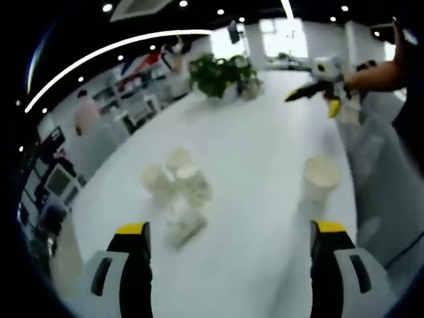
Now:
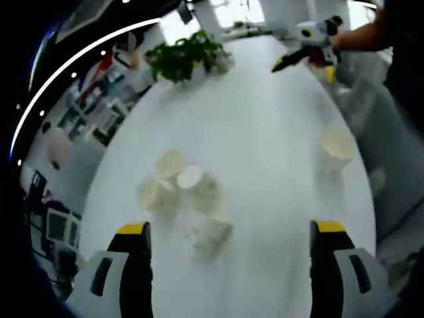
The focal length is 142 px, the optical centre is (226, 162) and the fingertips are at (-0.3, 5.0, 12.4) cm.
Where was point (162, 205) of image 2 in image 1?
[158, 188]
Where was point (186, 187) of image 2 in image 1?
[180, 178]
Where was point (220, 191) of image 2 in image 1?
[211, 192]
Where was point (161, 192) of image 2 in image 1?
[162, 177]
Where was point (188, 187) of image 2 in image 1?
[182, 178]
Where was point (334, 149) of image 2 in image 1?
[317, 177]
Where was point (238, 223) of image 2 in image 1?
[214, 222]
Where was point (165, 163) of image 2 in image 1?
[173, 156]
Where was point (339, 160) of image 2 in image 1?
[317, 188]
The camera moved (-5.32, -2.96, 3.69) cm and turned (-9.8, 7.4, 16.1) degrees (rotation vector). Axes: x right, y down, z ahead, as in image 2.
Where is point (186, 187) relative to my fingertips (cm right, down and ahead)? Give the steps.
Same point in image 1: (180, 178)
Lens distortion: small
Without the rotation = (180, 178) rotated by (9.8, -7.4, -16.1) degrees = (163, 169)
Shift in x = 163 − 186 = -23 px
Pixels from centre = 163 − 226 = -63 px
Depth = (focal length × move right − pixels from centre × move ahead) / shift = (142 × (-5.32) − (-63) × 3.69) / (-23) = (-755.44 − (-232.47)) / (-23) = -522.97 / (-23) = 22.7 cm
Right of the camera ≈ -6.6 cm
Down from the camera ≈ 4.1 cm
Offset = (right, down, depth) − fingertips = (-6.6, 4.1, 22.7) − (-0.3, 5.0, 12.4) = (-6.3, -0.9, 10.3) cm
Is that point where the fingertips would close? no
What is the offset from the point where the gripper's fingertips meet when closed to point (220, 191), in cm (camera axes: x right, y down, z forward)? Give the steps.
Same point in image 1: (211, 192)
Lens distortion: small
Without the rotation = (211, 192) rotated by (9.8, -7.4, -16.1) degrees = (198, 173)
Shift in x = 198 − 220 = -22 px
Pixels from centre = 198 − 226 = -28 px
Depth = (focal length × move right − pixels from centre × move ahead) / shift = (142 × (-5.32) − (-28) × 3.69) / (-22) = (-755.44 − (-103.32)) / (-22) = -652.12 / (-22) = 29.6 cm
Right of the camera ≈ -1.1 cm
Down from the camera ≈ 6.1 cm
Offset = (right, down, depth) − fingertips = (-1.1, 6.1, 29.6) − (-0.3, 5.0, 12.4) = (-0.8, 1.1, 17.2) cm
Is that point where the fingertips would close? no
